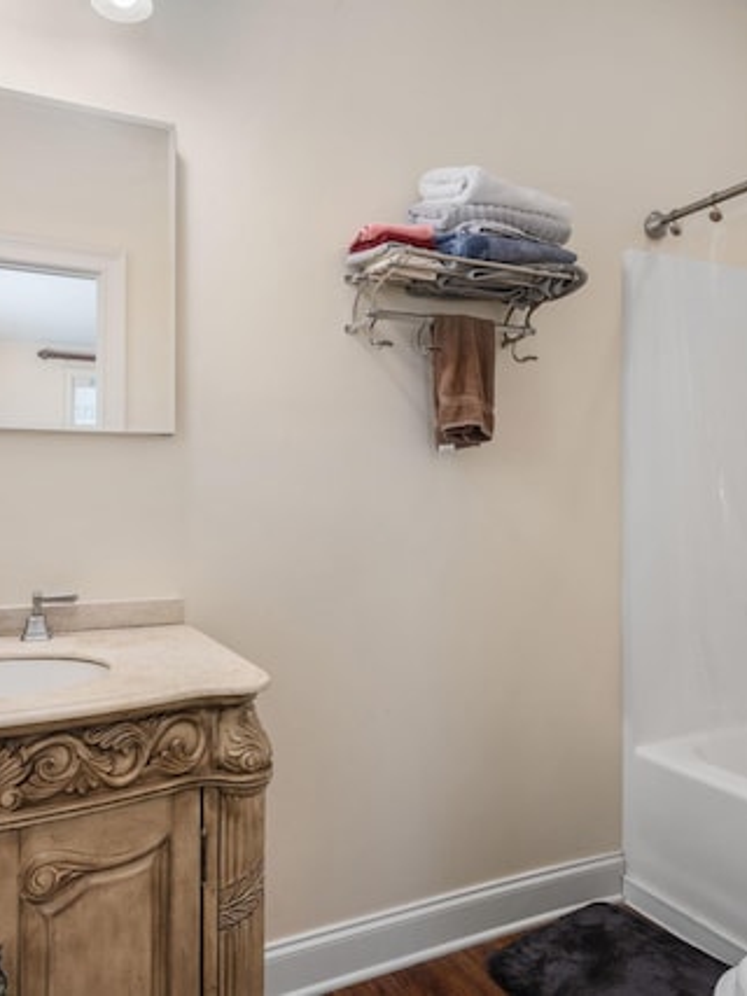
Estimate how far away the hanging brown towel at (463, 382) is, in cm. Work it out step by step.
Opposite edges: (463, 316), (463, 447)
True size ≈ 32.5 cm
Size in pixels = 447 - 316 = 131 px
Focal length ≈ 690 px
Distance from the camera = focal length * true size / size in pixels = 690 * 32.5 / 131 = 171.2 cm
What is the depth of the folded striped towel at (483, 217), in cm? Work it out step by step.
Opposite edges: (408, 213), (572, 229)
True size ≈ 39.3 cm
Size in pixels = sqrt((572 - 408)^2 + (229 - 213)^2) = 165 px
Distance from the camera = focal length * true size / size in pixels = 690 * 39.3 / 165 = 164.3 cm
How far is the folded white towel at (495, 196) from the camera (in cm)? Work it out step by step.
Opposite edges: (417, 193), (568, 205)
True size ≈ 35.6 cm
Size in pixels = sqrt((568 - 417)^2 + (205 - 193)^2) = 151 px
Distance from the camera = focal length * true size / size in pixels = 690 * 35.6 / 151 = 162.7 cm
